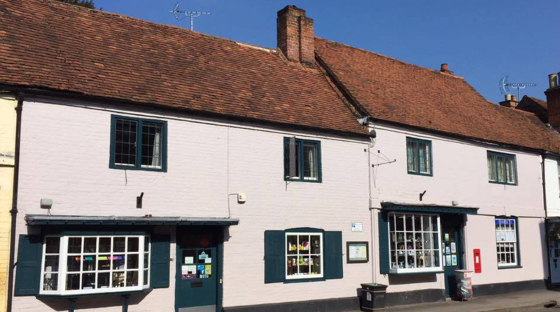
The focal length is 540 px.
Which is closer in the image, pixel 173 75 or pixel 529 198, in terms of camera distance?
pixel 173 75

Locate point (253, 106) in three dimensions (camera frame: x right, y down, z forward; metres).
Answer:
(-0.76, -1.39, 15.27)

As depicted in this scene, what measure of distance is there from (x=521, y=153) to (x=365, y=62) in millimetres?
7390

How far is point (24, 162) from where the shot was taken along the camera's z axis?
37.2ft

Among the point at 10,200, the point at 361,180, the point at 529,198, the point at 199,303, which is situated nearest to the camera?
the point at 10,200

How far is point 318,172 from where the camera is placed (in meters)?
15.8

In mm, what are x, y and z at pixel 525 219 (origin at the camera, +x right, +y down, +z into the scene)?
(9782, 2512, 21516)

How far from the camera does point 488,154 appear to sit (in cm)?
2092

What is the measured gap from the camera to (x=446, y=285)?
1869cm

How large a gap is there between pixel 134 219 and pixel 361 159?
764 cm

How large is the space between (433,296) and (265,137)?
7906 millimetres

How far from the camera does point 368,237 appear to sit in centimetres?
1653

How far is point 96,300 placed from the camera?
11.8 meters

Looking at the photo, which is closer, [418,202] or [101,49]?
[101,49]

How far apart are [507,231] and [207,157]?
13040 millimetres

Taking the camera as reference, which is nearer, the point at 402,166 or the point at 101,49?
the point at 101,49

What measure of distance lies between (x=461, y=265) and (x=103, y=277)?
12.8 m

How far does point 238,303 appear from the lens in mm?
13789

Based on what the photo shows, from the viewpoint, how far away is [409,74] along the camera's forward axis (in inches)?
877

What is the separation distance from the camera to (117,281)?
39.6 ft

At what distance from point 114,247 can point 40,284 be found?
168 centimetres

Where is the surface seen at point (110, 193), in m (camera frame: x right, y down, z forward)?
(-3.84, 0.86, 12.27)

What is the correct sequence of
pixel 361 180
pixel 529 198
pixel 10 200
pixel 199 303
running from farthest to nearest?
pixel 529 198
pixel 361 180
pixel 199 303
pixel 10 200
